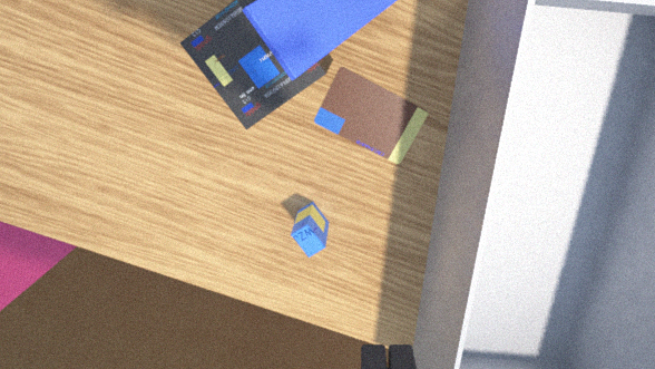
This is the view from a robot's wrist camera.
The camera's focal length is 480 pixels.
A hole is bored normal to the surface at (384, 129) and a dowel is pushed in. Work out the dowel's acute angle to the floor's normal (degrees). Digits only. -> 0
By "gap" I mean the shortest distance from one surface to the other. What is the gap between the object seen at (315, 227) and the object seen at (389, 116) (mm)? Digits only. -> 67
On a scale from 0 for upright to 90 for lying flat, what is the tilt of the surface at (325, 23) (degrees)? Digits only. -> 41
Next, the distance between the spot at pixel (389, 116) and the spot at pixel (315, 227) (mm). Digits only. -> 116
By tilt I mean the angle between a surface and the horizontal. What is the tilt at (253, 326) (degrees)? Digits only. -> 90
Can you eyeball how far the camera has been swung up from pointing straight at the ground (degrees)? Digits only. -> 20
